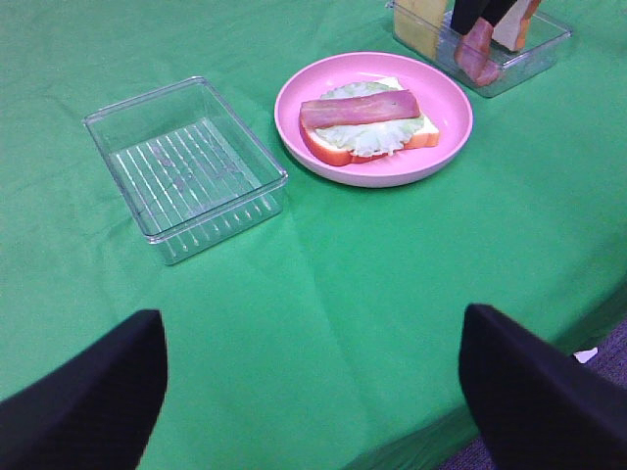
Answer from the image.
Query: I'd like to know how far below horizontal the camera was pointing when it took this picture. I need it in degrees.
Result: 52
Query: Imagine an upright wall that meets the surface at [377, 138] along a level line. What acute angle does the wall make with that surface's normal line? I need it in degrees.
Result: 9
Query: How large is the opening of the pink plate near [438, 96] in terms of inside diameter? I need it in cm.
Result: 20.0
